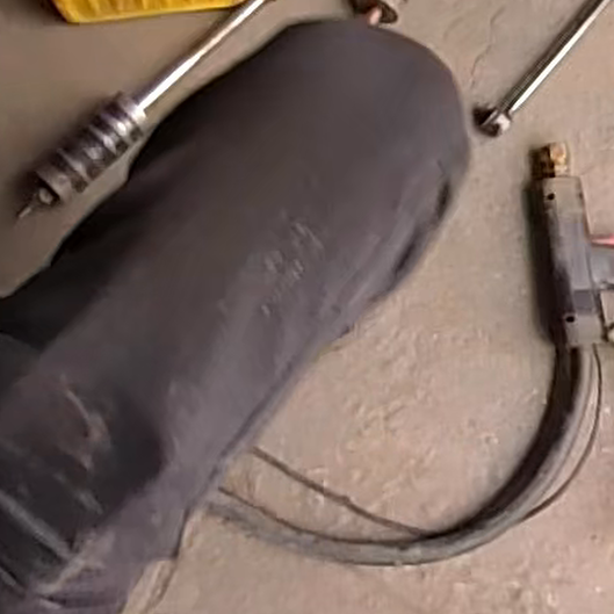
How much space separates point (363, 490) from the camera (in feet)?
2.72

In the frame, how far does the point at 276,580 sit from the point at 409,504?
0.14 meters

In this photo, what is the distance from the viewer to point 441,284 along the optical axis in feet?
2.79

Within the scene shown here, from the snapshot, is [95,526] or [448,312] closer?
[95,526]

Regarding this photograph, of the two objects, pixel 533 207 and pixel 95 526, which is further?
pixel 533 207

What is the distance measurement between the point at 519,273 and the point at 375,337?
15.6 cm

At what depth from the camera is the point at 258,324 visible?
14.71 inches

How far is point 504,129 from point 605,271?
0.17m

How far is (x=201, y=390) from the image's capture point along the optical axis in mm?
375

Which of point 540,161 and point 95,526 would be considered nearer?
point 95,526

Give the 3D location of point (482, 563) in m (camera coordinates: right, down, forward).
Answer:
(0.160, 0.233, 0.830)

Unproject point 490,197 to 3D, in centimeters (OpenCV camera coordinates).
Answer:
(18.2, -11.0, 85.8)

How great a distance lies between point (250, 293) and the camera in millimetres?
365

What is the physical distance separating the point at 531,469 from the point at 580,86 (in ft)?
1.28

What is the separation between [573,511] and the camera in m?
0.84

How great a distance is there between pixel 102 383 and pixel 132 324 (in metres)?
0.03

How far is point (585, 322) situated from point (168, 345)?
0.55m

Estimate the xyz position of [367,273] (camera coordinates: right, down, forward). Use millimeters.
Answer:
(26, -15, 382)

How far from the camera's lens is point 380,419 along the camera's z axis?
0.84 metres

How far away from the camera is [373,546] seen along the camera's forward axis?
2.663 feet

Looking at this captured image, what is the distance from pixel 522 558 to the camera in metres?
0.83
